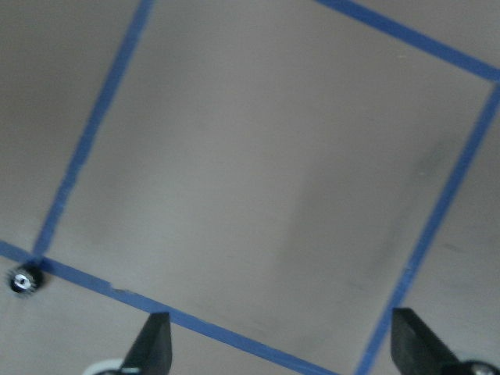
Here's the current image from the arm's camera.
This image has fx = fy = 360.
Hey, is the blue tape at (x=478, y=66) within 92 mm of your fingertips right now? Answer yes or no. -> no
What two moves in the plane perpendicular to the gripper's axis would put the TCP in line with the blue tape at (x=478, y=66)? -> right 141 mm; up 131 mm
